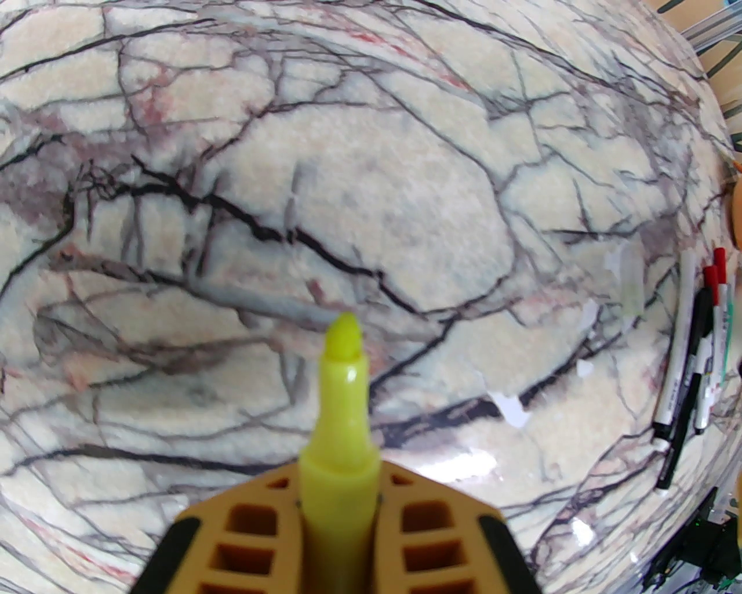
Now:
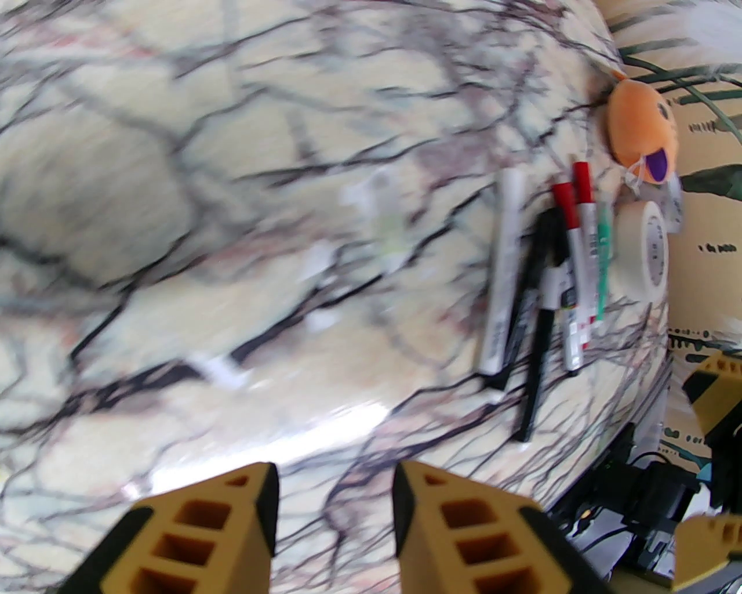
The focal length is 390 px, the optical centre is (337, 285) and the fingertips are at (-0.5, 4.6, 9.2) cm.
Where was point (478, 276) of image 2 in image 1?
[665, 341]
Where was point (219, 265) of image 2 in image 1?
[528, 310]
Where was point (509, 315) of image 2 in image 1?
[681, 375]
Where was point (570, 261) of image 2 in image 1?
[712, 333]
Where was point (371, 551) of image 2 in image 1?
[545, 587]
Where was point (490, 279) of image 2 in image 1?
[671, 345]
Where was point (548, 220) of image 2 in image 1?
[705, 296]
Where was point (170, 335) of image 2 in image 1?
[479, 372]
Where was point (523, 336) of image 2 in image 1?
[683, 395]
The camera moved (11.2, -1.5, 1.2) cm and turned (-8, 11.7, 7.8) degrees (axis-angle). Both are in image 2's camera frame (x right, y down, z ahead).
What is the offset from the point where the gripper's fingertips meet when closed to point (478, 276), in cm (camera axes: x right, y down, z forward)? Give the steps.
Match in image 1: (665, 341)
Lens distortion: too large to triangulate
Depth by eye: about 24.0 cm
Right of the camera: about 9.1 cm
Down from the camera: about -0.6 cm
From the fingertips = (right, down, depth) - fingertips = (9.1, -0.6, 24.0) - (-0.5, 4.6, 9.2) = (9.6, -5.2, 14.8) cm
Between the fingers? no
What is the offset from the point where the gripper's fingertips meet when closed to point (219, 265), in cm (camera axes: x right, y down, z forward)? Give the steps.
Match in image 1: (528, 310)
Lens distortion: too large to triangulate
Depth by eye: about 17.6 cm
Right of the camera: about -5.5 cm
Down from the camera: about -0.9 cm
From the fingertips = (right, down, depth) - fingertips = (-5.5, -0.9, 17.6) - (-0.5, 4.6, 9.2) = (-5.0, -5.5, 8.4) cm
Between the fingers? no
